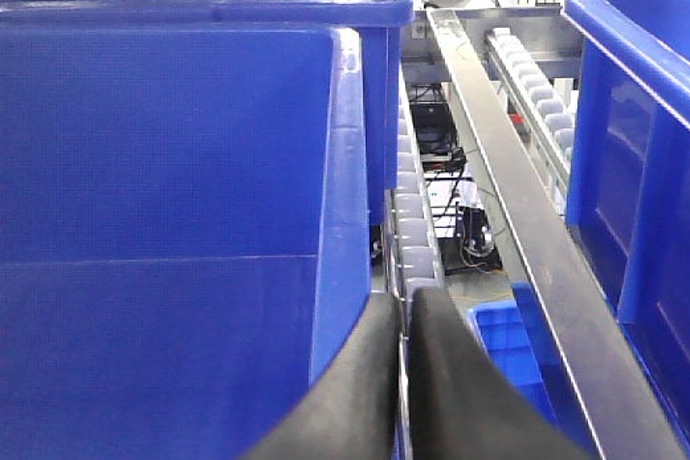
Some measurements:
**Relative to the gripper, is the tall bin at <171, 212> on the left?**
Yes.

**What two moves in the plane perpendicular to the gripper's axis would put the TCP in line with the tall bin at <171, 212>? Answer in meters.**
Left by 0.147 meters, then down by 0.108 meters.

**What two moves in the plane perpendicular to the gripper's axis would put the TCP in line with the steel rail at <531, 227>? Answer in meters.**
Right by 0.086 meters, then down by 0.122 meters.

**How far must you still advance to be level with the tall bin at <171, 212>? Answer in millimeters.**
About 282 millimeters.

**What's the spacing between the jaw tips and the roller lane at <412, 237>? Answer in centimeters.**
About 36.4 centimeters.

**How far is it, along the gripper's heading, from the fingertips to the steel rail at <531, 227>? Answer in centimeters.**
About 28.5 centimeters.

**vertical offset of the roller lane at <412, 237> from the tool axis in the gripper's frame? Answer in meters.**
Down by 0.153 meters.

